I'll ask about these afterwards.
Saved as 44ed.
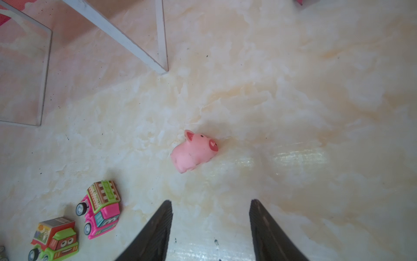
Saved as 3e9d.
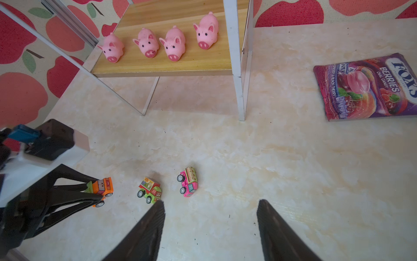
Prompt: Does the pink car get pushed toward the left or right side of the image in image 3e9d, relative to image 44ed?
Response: Right.

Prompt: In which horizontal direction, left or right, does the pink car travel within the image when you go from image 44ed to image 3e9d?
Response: Right.

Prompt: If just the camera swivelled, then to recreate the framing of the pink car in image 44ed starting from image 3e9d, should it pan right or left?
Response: Right.

